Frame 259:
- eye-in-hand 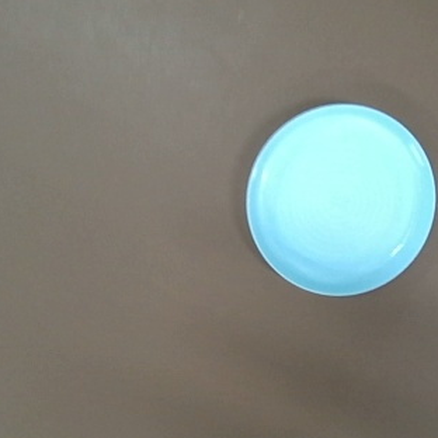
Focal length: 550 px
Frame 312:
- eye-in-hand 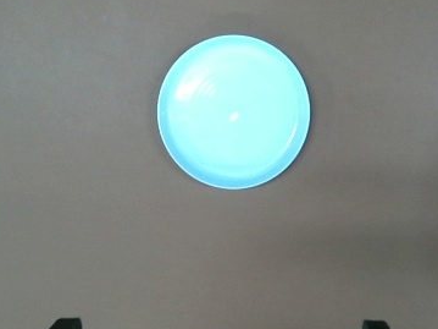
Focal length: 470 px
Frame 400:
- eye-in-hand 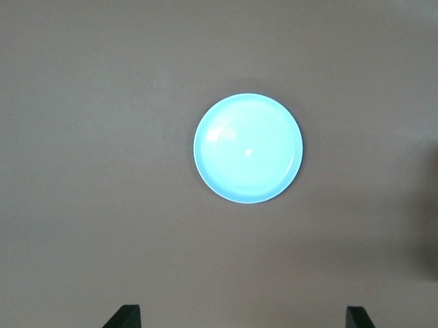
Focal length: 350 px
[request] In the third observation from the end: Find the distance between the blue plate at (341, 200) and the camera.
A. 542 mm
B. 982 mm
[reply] A
